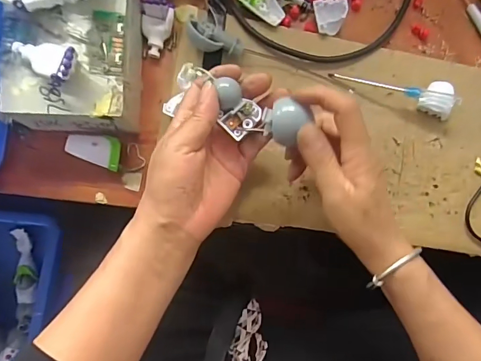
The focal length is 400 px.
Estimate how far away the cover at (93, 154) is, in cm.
35.0
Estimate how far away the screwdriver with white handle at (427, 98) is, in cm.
38.0
